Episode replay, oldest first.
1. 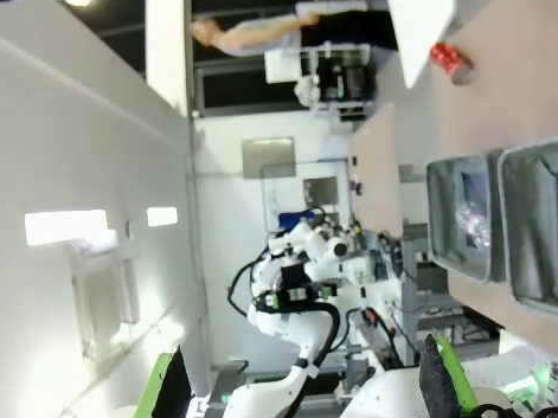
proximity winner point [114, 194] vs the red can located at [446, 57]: The red can located at [446, 57].
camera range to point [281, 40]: 3.11m.
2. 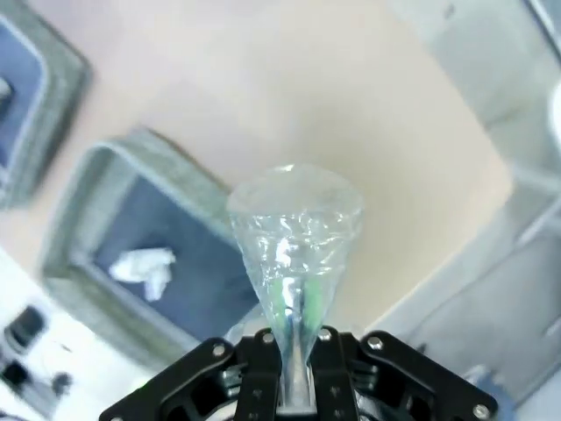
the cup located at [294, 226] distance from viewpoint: 0.12m.
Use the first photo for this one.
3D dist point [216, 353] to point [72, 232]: 3.68m.
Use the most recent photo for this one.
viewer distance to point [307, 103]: 0.32m.
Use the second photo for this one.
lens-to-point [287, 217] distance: 0.12m.
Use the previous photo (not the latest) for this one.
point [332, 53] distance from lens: 4.77m.
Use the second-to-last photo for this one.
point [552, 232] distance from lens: 0.54m.
